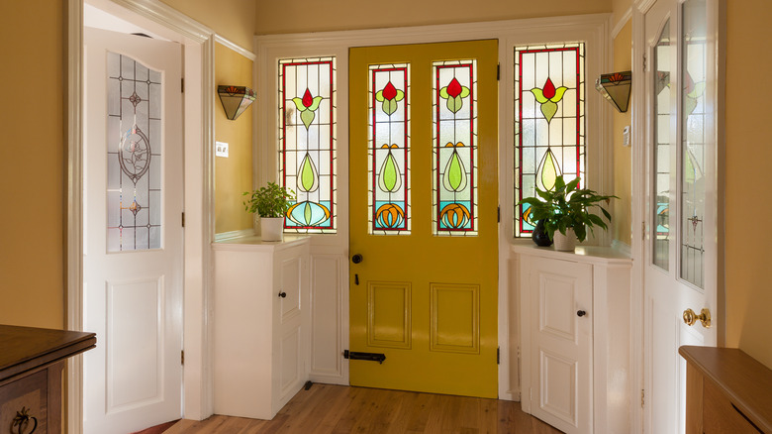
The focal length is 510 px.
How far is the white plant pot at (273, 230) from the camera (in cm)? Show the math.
Edge pixels: (271, 217), (271, 241)
Actual span: about 15.4 cm
Span in pixels = 241 - 217 = 24 px
Depth = focal length * actual span / span in pixels = 510 * 15.4 / 24 = 327.2 cm
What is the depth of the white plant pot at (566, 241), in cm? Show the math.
Edge pixels: (568, 227), (568, 252)
Actual span: about 13.6 cm
Span in pixels = 252 - 227 = 25 px
Depth = focal length * actual span / span in pixels = 510 * 13.6 / 25 = 277.4 cm
